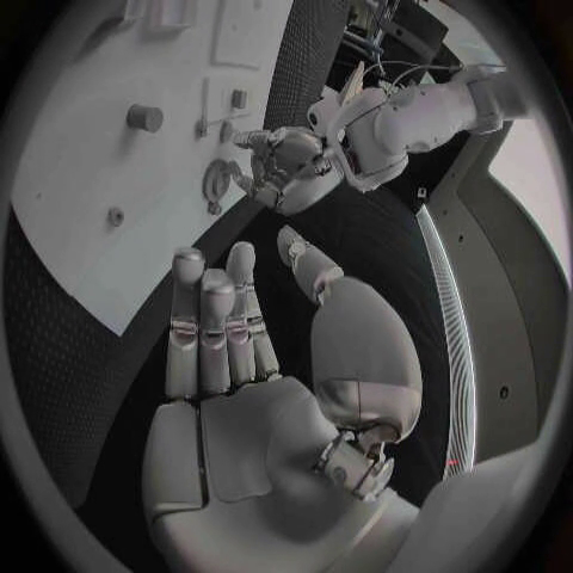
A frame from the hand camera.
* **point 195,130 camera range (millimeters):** 145
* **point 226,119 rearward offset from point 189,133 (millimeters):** 37
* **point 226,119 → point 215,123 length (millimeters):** 23
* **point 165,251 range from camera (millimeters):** 192
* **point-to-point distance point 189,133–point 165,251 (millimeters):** 132
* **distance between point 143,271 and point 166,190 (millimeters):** 89
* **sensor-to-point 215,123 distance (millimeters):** 164
